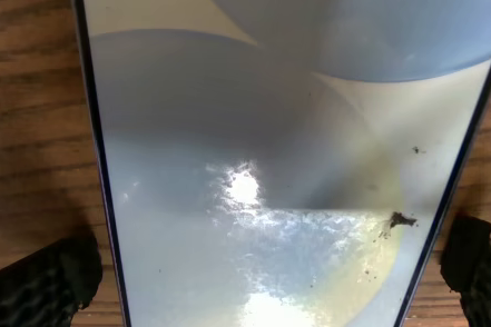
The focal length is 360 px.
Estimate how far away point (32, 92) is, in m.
0.076
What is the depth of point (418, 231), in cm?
8.9
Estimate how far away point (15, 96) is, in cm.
7.6
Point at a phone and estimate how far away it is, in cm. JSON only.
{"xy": [293, 53], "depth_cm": 6.7}
